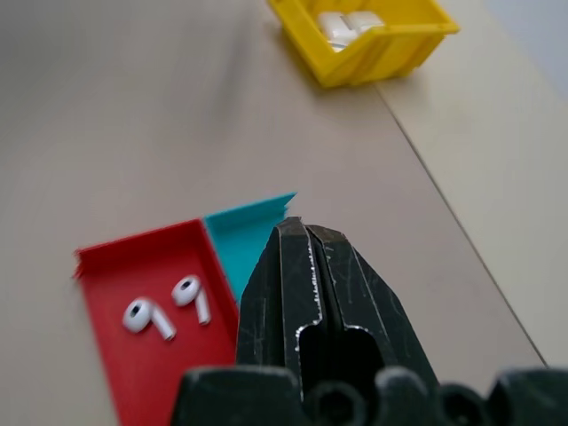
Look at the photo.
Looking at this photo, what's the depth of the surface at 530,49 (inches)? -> The depth of the surface at 530,49 is 22.7 in.
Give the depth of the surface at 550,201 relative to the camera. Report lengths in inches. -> Looking through the camera, the surface at 550,201 is about 16.4 in away.
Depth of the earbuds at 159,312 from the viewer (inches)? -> From the look of it, the earbuds at 159,312 are 7.9 in from the camera.
